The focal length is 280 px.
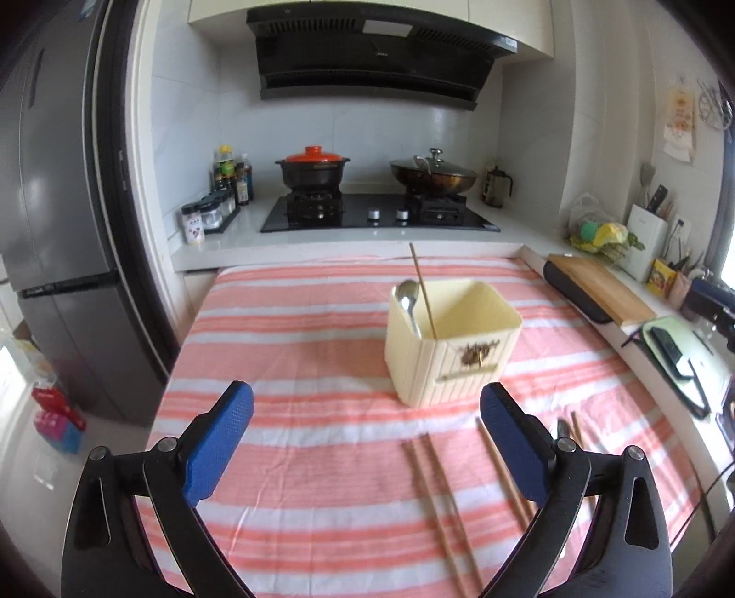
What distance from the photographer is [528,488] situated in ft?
0.206

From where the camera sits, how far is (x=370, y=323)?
1.704 ft

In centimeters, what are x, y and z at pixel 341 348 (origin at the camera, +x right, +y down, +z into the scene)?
(-4.0, 7.2, 46.2)

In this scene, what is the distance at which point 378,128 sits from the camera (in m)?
1.043

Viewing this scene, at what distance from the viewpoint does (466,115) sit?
1.033 meters

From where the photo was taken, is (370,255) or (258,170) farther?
(258,170)

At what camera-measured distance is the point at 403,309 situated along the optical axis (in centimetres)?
35.0

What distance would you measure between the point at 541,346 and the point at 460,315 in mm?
201

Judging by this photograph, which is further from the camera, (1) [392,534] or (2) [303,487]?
(2) [303,487]

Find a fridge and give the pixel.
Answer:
(55, 230)

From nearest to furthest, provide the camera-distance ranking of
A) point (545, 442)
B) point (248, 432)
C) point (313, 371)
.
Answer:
point (545, 442) < point (248, 432) < point (313, 371)

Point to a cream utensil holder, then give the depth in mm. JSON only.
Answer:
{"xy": [453, 341], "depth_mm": 305}

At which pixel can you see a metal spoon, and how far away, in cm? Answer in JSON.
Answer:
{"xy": [408, 299], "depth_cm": 38.7}

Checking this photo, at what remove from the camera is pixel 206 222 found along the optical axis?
0.724m

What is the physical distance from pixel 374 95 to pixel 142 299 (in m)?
1.076

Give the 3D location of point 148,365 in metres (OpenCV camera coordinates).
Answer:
(-0.742, 0.207, 0.746)

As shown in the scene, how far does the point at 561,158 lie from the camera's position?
750 millimetres

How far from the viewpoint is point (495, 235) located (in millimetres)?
823

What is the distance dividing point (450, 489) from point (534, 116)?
50.16 inches

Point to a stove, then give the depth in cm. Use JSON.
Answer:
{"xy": [377, 214], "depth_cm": 81.5}

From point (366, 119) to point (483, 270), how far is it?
810 mm
